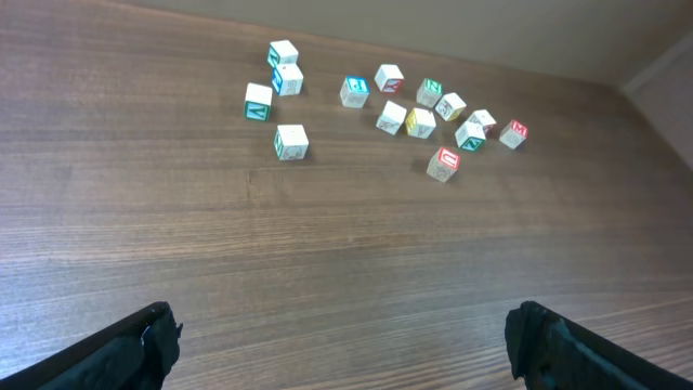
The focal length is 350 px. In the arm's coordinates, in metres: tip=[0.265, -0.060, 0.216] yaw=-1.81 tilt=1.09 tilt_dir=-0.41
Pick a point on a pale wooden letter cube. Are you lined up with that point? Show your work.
Pale wooden letter cube: pixel (444, 164)
Going straight down, the gripper lands: below the image
Error right in the image ≈ 0.199 m
Error up in the image ≈ 0.273 m
Image right, in the arm's axes = (cos(yaw), sin(yaw)) = (cos(-1.81), sin(-1.81)) = (-0.237, -0.972)
Image up, in the arm's axes = (-sin(yaw), cos(yaw)) = (0.972, -0.237)
Move = error right × image right + error up × image up = 0.199 × (-0.237, -0.972) + 0.273 × (0.972, -0.237) = (0.218, -0.258) m
New position = tip + move = (0.265, -0.060) + (0.218, -0.258) = (0.483, -0.318) m
Length of the move = √(0.218² + (-0.258)²) = 0.338 m
Lined up (within 0.02 m)? 0.338 ≥ 0.02, so no
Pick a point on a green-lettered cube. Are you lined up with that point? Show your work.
Green-lettered cube: pixel (258, 92)
Going straight down, the gripper lands: below the image
Error right in the image ≈ -0.048 m
Error up in the image ≈ 0.315 m
Image right, in the arm's axes = (cos(yaw), sin(yaw)) = (cos(-1.81), sin(-1.81)) = (-0.237, -0.972)
Image up, in the arm's axes = (-sin(yaw), cos(yaw)) = (0.972, -0.237)
Move = error right × image right + error up × image up = -0.048 × (-0.237, -0.972) + 0.315 × (0.972, -0.237) = (0.318, -0.028) m
New position = tip + move = (0.265, -0.060) + (0.318, -0.028) = (0.583, -0.088) m
Length of the move = √(0.318² + (-0.028)²) = 0.319 m
Lined up (within 0.02 m)? 0.319 ≥ 0.02, so no
